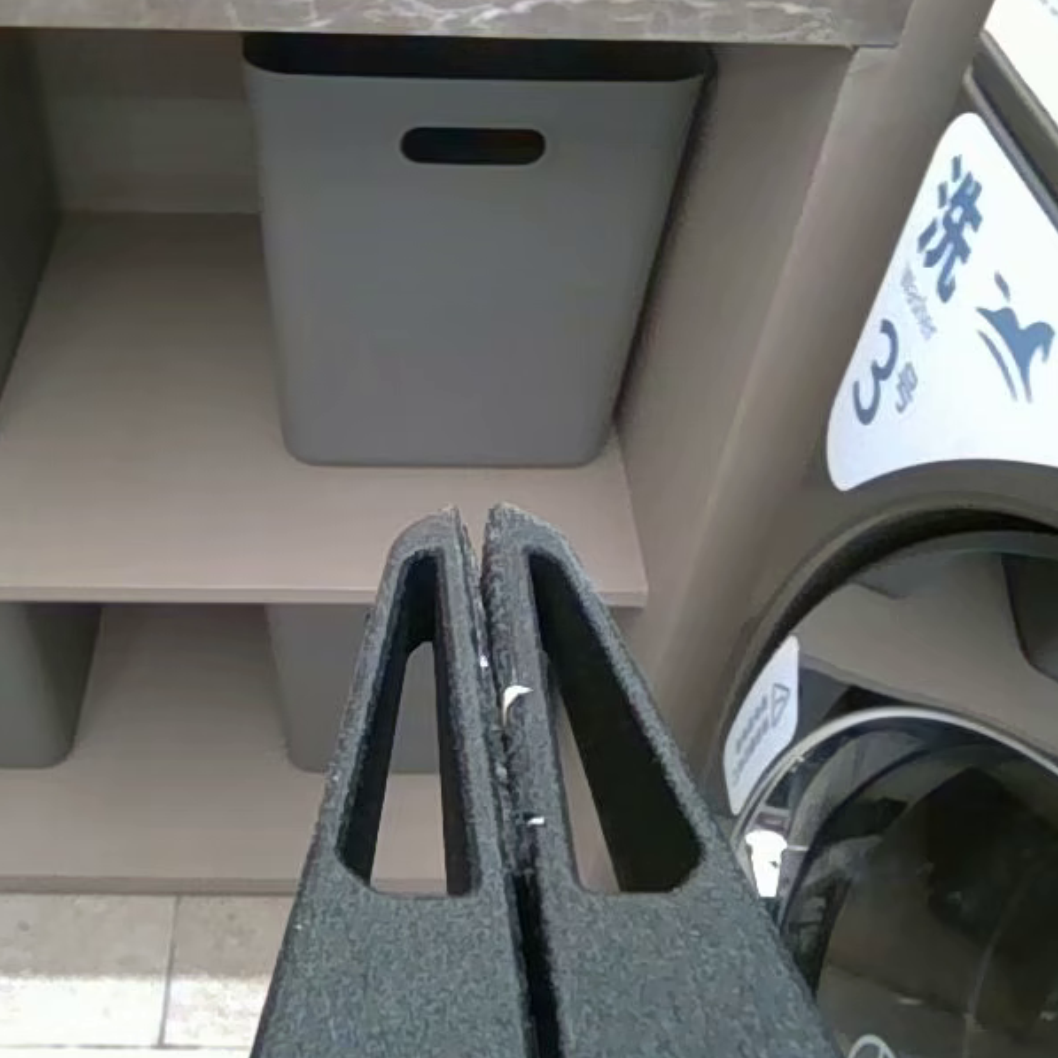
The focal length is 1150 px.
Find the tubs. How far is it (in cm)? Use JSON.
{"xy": [466, 243], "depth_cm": 67.5}
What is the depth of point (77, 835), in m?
1.077
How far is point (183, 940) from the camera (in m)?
1.054
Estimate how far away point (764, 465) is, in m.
0.599
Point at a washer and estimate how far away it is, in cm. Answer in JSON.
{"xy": [1016, 934], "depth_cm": 36.2}
